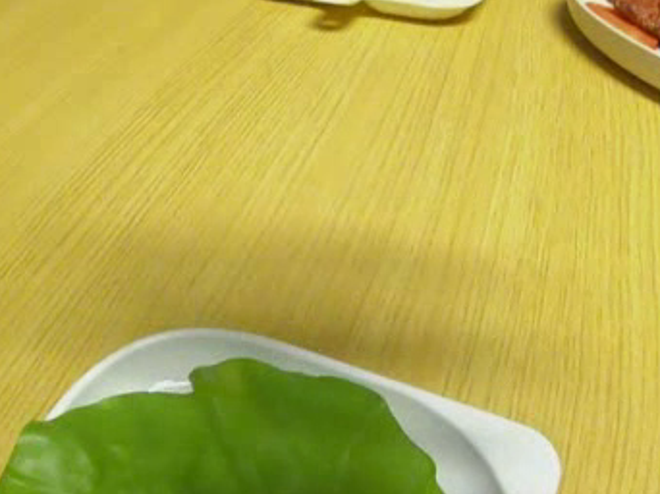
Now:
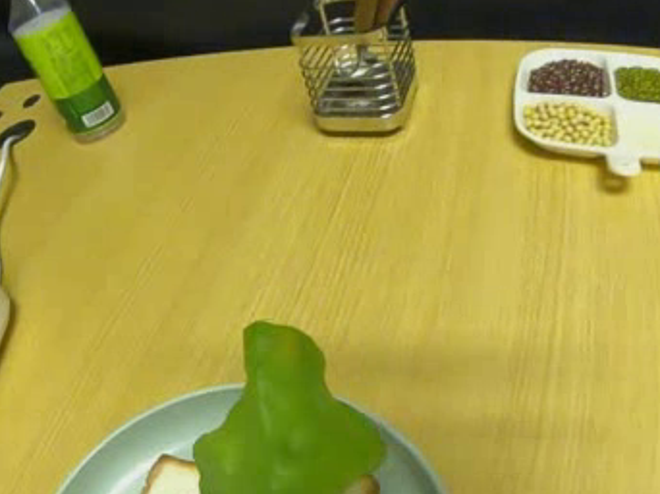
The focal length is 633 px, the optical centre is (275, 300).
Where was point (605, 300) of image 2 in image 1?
[237, 110]
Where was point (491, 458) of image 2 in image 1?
[5, 233]
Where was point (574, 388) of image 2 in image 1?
[137, 180]
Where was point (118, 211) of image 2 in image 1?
out of view
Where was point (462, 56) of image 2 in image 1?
out of view
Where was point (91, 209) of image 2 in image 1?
out of view
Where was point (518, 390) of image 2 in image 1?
[77, 176]
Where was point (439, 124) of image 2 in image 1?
out of view
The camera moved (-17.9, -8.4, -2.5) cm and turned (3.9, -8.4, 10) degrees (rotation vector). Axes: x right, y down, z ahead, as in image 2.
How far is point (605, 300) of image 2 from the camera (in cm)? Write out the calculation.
Match in image 1: (237, 110)
Lens distortion: too large to triangulate
Depth by eye ≈ 32.8 cm
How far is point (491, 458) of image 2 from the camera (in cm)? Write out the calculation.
Match in image 1: (5, 233)
Lens distortion: too large to triangulate
Depth by eye ≈ 28.2 cm
